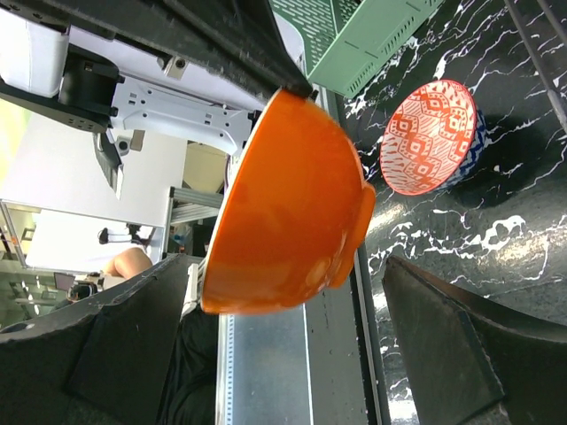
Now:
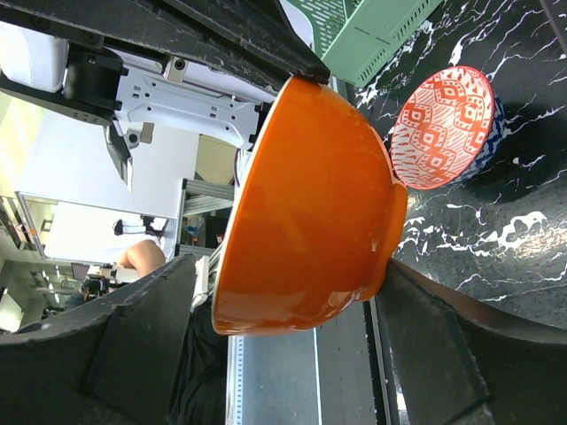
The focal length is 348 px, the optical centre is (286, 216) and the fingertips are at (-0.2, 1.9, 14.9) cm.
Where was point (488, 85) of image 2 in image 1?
[470, 98]
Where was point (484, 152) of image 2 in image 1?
[467, 160]
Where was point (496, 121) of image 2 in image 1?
[478, 131]
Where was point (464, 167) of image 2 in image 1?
[449, 174]
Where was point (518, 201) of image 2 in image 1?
[499, 206]
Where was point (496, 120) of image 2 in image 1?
[478, 131]
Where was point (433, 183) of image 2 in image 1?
[420, 189]
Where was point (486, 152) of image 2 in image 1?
[470, 160]
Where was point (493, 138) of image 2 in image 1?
[475, 147]
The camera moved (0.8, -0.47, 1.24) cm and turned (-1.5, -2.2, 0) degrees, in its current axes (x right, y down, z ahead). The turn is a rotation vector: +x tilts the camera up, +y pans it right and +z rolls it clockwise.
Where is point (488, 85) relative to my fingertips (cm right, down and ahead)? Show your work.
In image 1: (470, 98)
Lens distortion: small
With the camera's turn undone = (470, 98) rotated by (1.5, 2.2, 0) degrees = (489, 85)
Parallax in x = 489 − 488 = 1 px, too small to triangulate
Depth ≈ 28.3 cm
Right of the camera ≈ 16.6 cm
Down from the camera ≈ -10.8 cm
From the fingertips = (right, down, depth) − fingertips = (16.6, -10.8, 28.3) − (-0.2, 1.9, 14.9) = (16.8, -12.7, 13.4) cm
Between the fingers? no
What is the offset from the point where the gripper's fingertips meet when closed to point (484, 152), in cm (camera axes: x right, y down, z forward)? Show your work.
In image 1: (467, 160)
Lens distortion: small
With the camera's turn undone = (467, 160) rotated by (1.5, 2.2, 0) degrees = (485, 149)
Parallax in y = 149 − 152 = -3 px, too small to triangulate
Depth ≈ 28.5 cm
Right of the camera = (x − centre x) × depth / focal length = (484 − 286) × 28.5 / 348 = 16.2 cm
Down from the camera = (y − centre y) × depth / focal length = (152 − 216) × 28.5 / 348 = -5.2 cm
From the fingertips = (right, down, depth) − fingertips = (16.2, -5.2, 28.5) − (-0.2, 1.9, 14.9) = (16.4, -7.1, 13.6) cm
Between the fingers? no
